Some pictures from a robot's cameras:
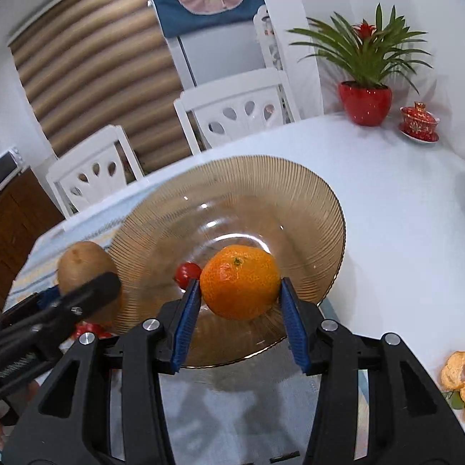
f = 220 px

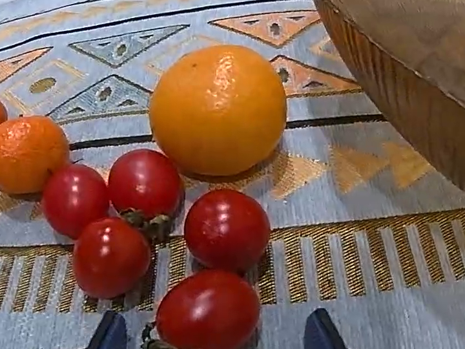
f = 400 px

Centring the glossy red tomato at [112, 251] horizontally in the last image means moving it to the right.
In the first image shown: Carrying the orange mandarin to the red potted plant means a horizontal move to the right in the frame.
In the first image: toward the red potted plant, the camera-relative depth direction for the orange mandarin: farther
